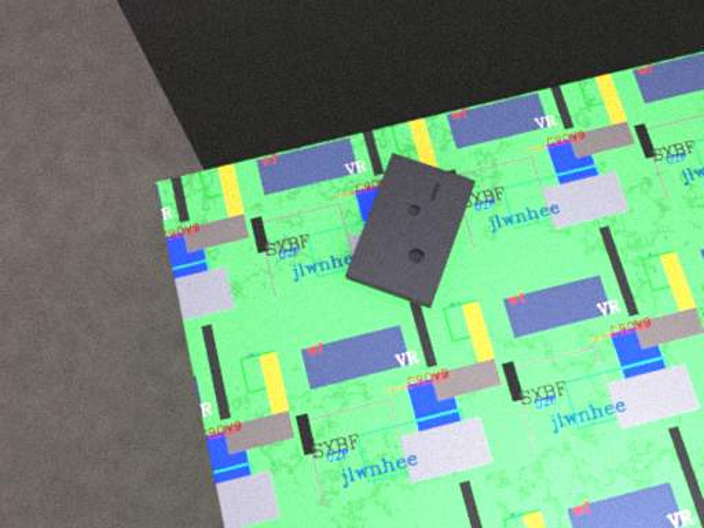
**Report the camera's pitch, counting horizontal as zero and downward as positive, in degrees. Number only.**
75

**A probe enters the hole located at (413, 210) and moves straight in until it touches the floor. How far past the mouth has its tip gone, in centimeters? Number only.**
0.9

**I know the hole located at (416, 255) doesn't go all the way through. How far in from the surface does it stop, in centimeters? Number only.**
1.7

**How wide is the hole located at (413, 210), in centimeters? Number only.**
1.7

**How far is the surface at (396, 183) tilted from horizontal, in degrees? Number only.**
0

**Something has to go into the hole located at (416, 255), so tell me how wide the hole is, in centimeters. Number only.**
2.2

